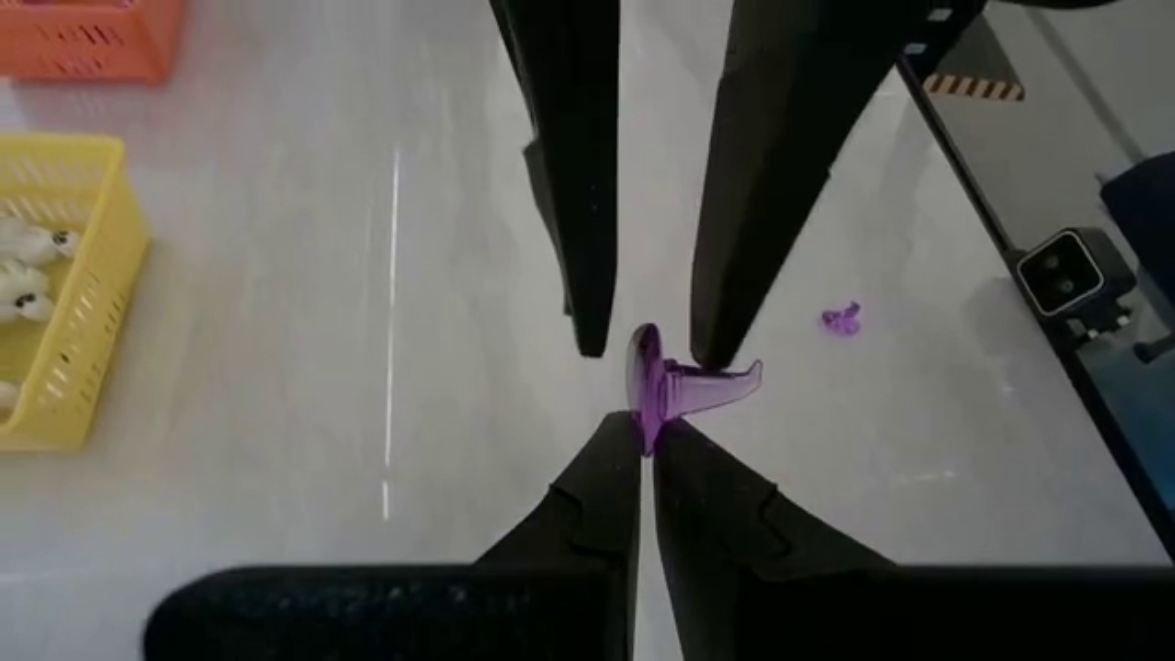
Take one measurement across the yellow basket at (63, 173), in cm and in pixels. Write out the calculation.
True size ≈ 14.8 cm
Opposite edges: (74, 136), (74, 448)
Apparent size = 448 − 136 = 312 px
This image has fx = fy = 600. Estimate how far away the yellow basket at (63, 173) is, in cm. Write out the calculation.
Depth = focal length × true size / apparent size = 600 × 14.8 / 312 = 28.5 cm
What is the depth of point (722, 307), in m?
0.095
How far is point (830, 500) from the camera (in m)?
0.314
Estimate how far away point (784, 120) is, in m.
0.083
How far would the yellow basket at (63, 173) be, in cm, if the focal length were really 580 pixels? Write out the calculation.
Depth = focal length × true size / apparent size = 580 × 14.8 / 312 = 27.5 cm
